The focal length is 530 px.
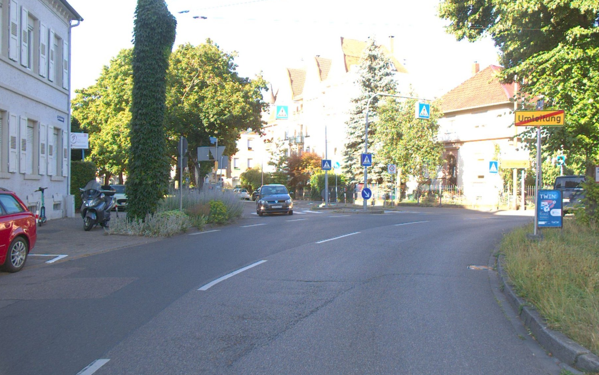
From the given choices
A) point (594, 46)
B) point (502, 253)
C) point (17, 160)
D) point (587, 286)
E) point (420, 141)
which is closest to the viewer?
point (587, 286)

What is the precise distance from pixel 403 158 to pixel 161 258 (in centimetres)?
3043

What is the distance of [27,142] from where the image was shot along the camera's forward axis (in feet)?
62.3

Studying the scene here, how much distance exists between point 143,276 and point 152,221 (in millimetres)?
7001

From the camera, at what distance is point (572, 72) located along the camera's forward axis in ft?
51.0

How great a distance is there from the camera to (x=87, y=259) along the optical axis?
1043cm

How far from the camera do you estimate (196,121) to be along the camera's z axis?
1515 inches

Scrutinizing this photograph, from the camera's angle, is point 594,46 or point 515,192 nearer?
point 594,46

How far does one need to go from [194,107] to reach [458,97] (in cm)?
2202

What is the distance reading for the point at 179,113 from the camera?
35705 millimetres

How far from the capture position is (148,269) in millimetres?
8973

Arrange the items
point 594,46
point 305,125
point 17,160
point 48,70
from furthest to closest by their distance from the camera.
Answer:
point 305,125, point 48,70, point 17,160, point 594,46

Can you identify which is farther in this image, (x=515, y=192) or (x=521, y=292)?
(x=515, y=192)

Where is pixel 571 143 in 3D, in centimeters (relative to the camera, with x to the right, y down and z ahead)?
(811, -126, 1579)

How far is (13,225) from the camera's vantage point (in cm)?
939

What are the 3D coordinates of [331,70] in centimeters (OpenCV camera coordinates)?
(394, -1396, 6643)

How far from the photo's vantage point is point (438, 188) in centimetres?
4489

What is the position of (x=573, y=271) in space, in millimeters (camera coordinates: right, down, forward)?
(3787, 1101, 7318)

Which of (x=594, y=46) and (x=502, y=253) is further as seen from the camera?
(x=594, y=46)

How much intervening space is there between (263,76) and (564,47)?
86.8ft

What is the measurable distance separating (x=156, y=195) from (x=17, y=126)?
629 centimetres

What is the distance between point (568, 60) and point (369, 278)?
11.1 meters

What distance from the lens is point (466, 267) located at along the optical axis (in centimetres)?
922
